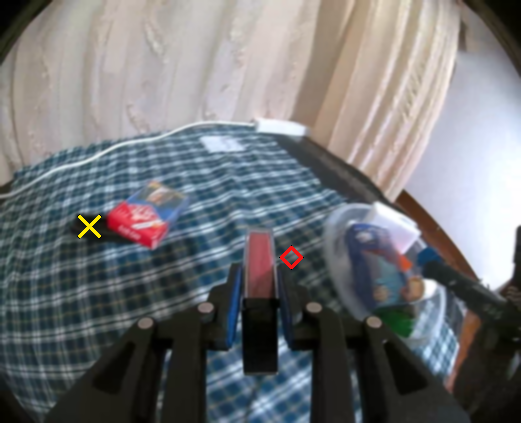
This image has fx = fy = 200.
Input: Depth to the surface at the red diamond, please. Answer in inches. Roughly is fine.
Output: 9
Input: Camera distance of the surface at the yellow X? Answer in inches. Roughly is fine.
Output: 7
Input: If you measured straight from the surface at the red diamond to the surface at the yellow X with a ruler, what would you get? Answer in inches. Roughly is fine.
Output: 9
